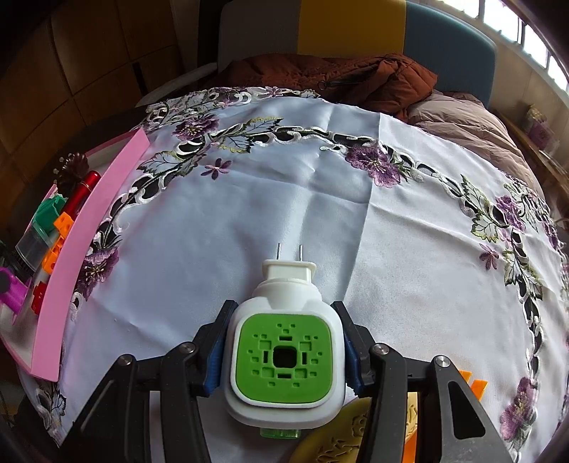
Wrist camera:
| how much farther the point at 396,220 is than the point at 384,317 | 3.7 cm |
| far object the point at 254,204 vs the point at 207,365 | The point at 254,204 |
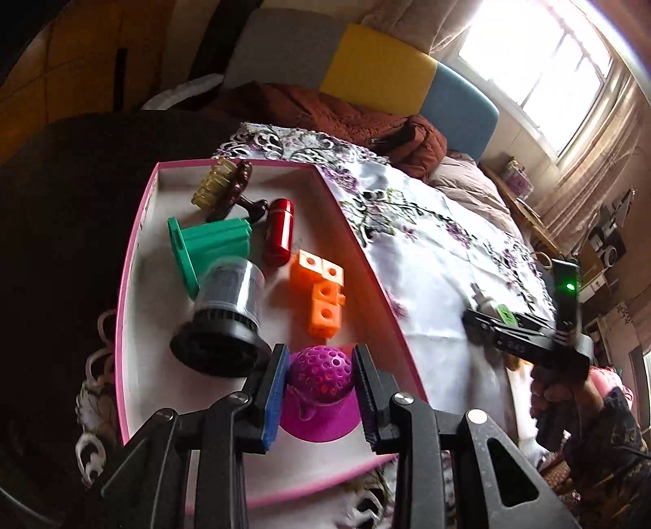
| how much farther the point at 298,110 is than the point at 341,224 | 31.6 cm |
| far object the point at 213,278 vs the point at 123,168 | The point at 123,168 |
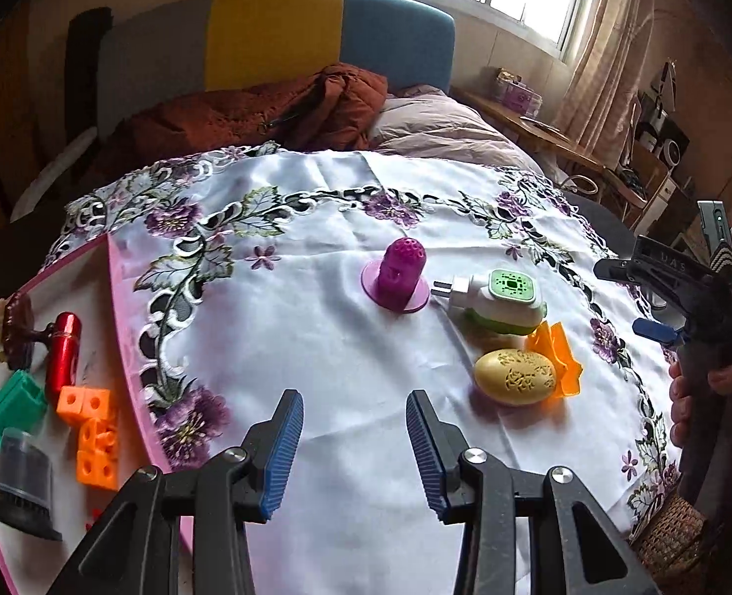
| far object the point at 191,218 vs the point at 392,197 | The point at 392,197 |
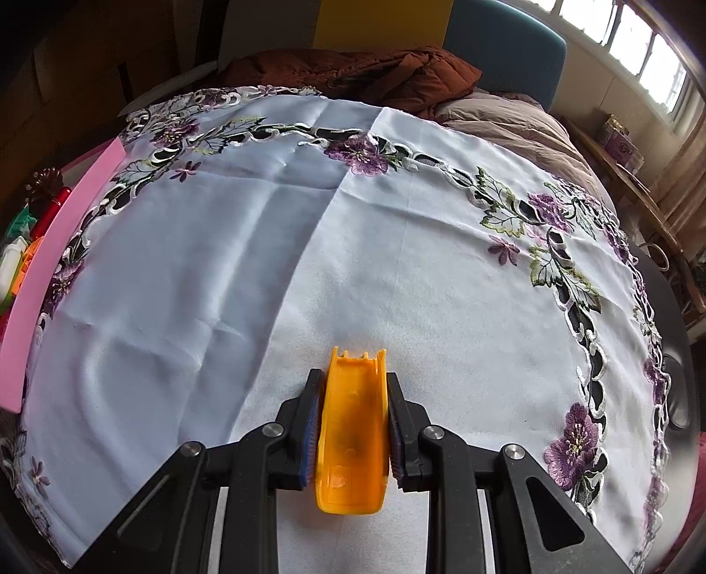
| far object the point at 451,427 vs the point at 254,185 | The point at 254,185 |
